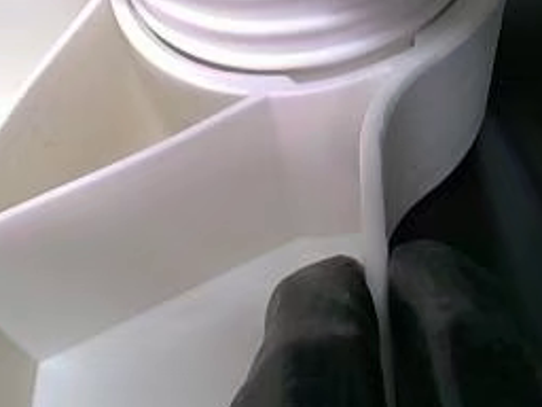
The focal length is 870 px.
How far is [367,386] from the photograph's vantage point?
7.0 centimetres

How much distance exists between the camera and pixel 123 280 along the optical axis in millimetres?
122

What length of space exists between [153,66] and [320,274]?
0.042 meters

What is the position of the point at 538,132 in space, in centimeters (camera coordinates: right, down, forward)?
(4.0, -1.1, 12.8)

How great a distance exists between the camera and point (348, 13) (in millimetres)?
97

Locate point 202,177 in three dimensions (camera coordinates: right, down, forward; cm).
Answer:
(-0.9, -0.3, 11.1)

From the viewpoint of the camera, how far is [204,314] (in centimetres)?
12.7

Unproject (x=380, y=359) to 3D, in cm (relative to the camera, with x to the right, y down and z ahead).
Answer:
(1.0, 1.4, 7.7)

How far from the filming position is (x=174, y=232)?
118mm

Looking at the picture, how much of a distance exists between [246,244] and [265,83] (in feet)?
0.099

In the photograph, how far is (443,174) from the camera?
0.408 feet

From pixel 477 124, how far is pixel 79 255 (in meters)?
0.058

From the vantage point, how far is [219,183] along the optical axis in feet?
0.371

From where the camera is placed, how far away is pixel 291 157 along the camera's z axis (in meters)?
0.113

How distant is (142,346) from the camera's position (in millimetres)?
127
